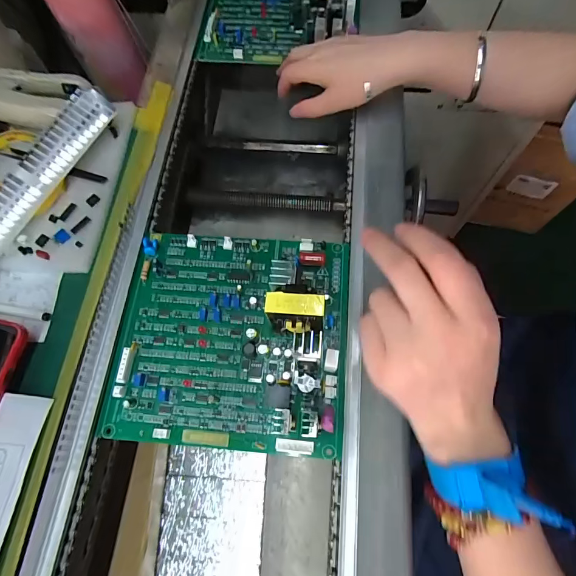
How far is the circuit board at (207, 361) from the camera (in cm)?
28.7
